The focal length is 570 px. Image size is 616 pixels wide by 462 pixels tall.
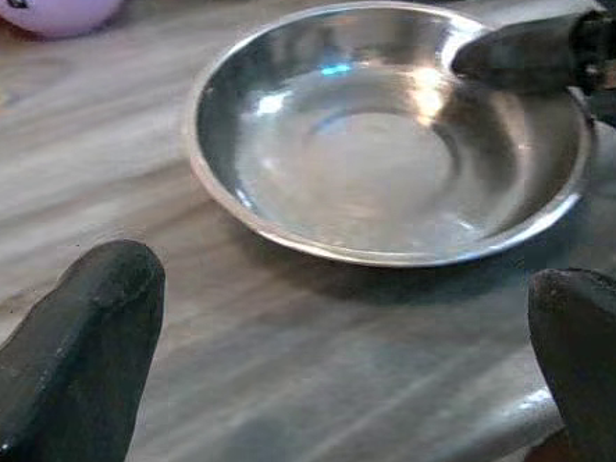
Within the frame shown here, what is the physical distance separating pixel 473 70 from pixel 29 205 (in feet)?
0.68

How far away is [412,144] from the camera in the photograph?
259mm

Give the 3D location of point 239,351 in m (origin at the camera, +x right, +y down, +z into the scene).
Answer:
(-0.020, 0.036, 0.168)

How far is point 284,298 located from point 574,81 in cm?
14.0

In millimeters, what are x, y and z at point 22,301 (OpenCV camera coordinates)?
(-98, 24, 194)

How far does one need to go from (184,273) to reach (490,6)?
1.311 feet

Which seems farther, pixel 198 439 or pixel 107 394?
pixel 198 439

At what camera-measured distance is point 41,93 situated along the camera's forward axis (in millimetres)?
358

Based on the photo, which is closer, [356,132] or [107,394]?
[107,394]

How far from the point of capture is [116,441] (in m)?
0.08

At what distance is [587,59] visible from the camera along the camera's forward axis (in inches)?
8.42

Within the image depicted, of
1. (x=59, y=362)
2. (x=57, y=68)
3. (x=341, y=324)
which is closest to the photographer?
(x=59, y=362)

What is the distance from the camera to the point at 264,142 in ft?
0.85

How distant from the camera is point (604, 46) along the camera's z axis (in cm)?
20.5

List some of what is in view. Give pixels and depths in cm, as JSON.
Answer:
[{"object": "steel bowl", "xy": [385, 134], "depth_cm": 26.6}]

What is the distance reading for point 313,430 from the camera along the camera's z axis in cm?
14.5

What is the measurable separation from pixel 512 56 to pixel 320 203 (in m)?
0.10

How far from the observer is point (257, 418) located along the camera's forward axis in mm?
149
